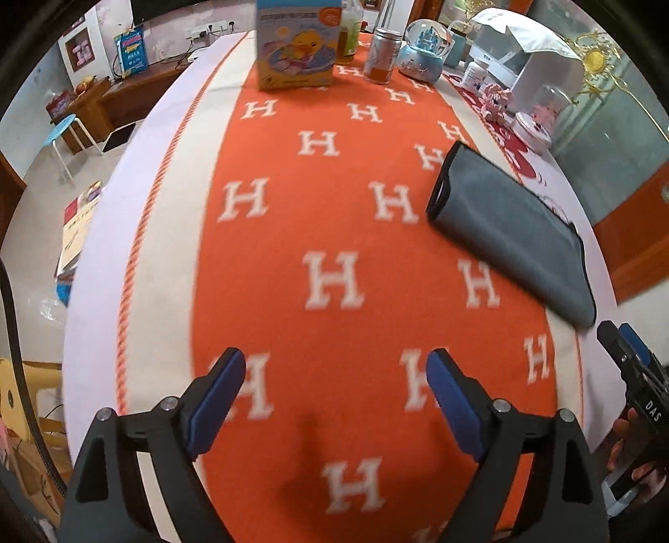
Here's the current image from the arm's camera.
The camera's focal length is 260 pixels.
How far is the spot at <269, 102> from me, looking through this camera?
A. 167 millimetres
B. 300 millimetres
B
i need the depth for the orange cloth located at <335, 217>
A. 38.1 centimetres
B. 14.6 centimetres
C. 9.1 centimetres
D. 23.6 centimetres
D
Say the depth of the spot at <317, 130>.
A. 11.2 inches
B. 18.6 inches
A
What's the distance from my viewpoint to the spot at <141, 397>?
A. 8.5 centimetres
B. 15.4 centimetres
B
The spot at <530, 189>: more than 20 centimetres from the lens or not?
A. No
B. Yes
B
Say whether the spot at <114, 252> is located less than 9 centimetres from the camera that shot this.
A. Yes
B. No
B
